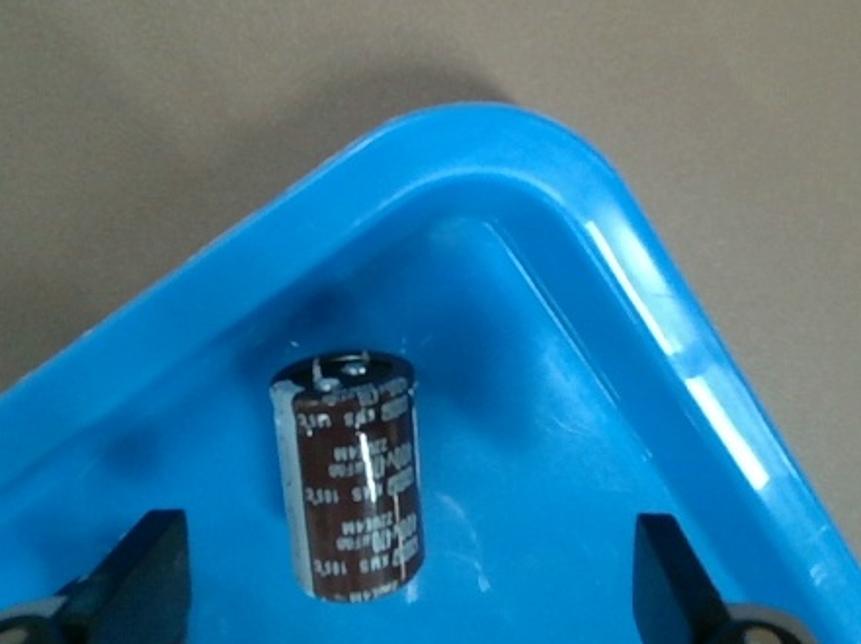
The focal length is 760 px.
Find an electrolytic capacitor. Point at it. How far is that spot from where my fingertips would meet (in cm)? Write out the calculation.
Where the fingertips would meet: at (411, 553), depth ≈ 16.4 cm
Electrolytic capacitor: at (350, 473), depth ≈ 15.1 cm
Forward = object depth - fingertip depth = 15.1 - 16.4 = -1.3 cm
Right of the fingertips ≈ -1.1 cm
Down from the fingertips ≈ -2.1 cm
Total distance = sqrt(forward^2 + right^2 + down^2) = sqrt((-1.3)^2 + (-1.1)^2 + (-2.1)^2) = 2.7 cm
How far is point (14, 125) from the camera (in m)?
0.158
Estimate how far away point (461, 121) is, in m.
0.139
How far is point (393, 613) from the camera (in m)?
0.191
